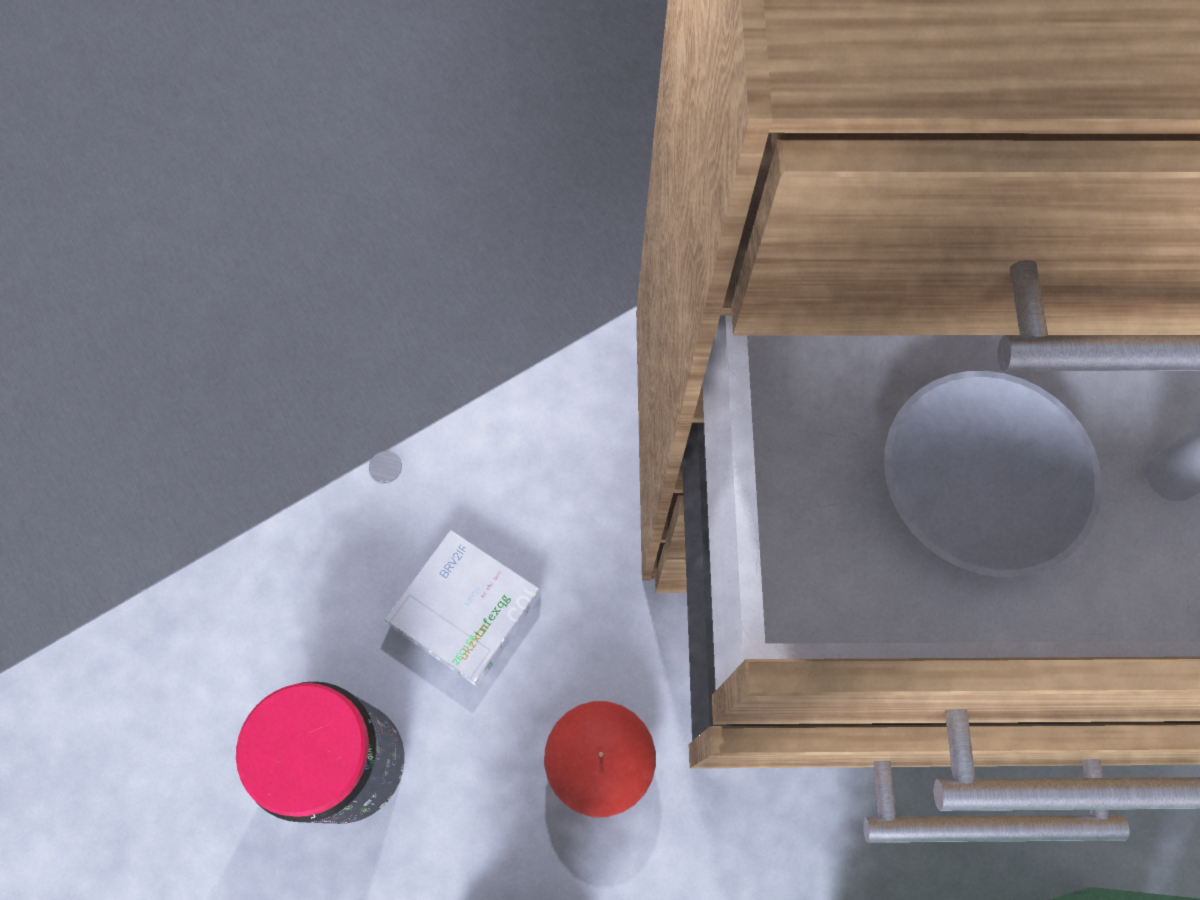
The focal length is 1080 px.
**Question:** Which has the larger depth value, the bowl at (993,473) or the box at (463,607)?
**Answer:** the box

**Question:** What's the depth of the spot at pixel (389,48) in this frame?
**Answer:** ~1811 millimetres

**Question:** What's the depth to the jar at (319,755)?
**Answer:** ~635 millimetres

**Question:** Which of the coin at (385,466) and the spot at pixel (838,228) is the camera farther from?
**Answer:** the coin at (385,466)

**Question:** the spot at pixel (639,326) further from lens than the spot at pixel (1031,475)
True or false?
**Answer:** true

